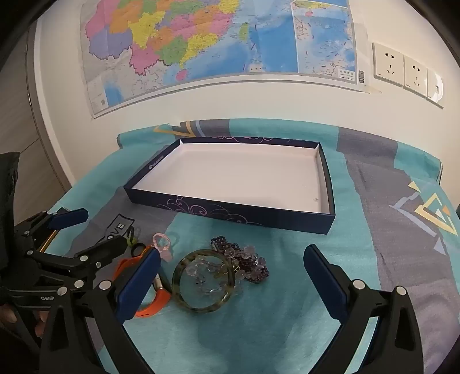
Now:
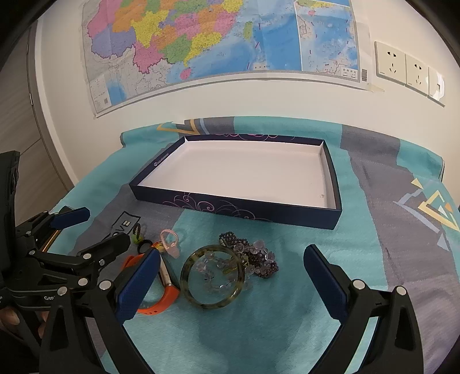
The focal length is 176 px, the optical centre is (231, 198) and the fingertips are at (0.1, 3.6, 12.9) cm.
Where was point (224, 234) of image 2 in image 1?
[216, 238]
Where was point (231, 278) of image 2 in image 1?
[222, 283]
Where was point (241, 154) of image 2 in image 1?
[235, 157]
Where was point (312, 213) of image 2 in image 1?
[305, 218]
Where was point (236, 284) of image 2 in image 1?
[226, 289]
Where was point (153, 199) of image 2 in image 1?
[147, 202]
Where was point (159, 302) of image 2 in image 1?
[151, 305]
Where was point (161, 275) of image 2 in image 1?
[153, 278]
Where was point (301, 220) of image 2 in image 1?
[294, 224]
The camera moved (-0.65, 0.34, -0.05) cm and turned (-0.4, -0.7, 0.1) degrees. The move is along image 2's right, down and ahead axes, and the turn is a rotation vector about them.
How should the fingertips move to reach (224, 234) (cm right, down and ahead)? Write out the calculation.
In image 1: (216, 238)
Lens distortion: small
Without the rotation = (216, 238) rotated by (0.4, 0.7, -0.1) degrees = (218, 237)
Parallax in x = 218 - 224 = -6 px, too small to triangulate
Depth ≈ 18.4 cm
Right of the camera = (x - centre x) × depth / focal length = (224 - 231) × 18.4 / 176 = -0.7 cm
Down from the camera = (y - centre y) × depth / focal length = (234 - 198) × 18.4 / 176 = 3.8 cm
From the fingertips = (right, down, depth) - fingertips = (-0.7, 3.8, 18.4) - (0.1, 3.6, 12.9) = (-0.8, 0.2, 5.5) cm
Would closing now pinch that exact spot? no
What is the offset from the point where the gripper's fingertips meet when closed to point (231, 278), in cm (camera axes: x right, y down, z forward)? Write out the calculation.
In image 1: (222, 283)
Lens distortion: small
Without the rotation = (222, 283) rotated by (0.4, 0.7, -0.1) degrees = (224, 281)
Parallax in x = 224 - 231 = -7 px, too small to triangulate
Depth ≈ 15.1 cm
Right of the camera ≈ 0.0 cm
Down from the camera ≈ 7.4 cm
From the fingertips = (right, down, depth) - fingertips = (0.0, 7.4, 15.1) - (0.1, 3.6, 12.9) = (-0.1, 3.8, 2.2) cm
Would closing now pinch that exact spot? no
